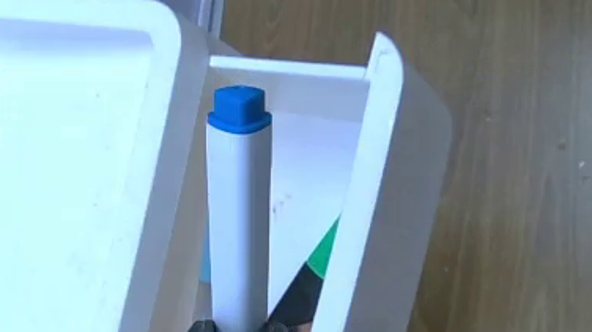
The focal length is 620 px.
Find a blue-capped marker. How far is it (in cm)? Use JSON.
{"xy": [240, 121], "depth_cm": 11.9}
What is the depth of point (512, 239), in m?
0.427
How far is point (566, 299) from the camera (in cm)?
40.5
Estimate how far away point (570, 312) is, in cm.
40.2
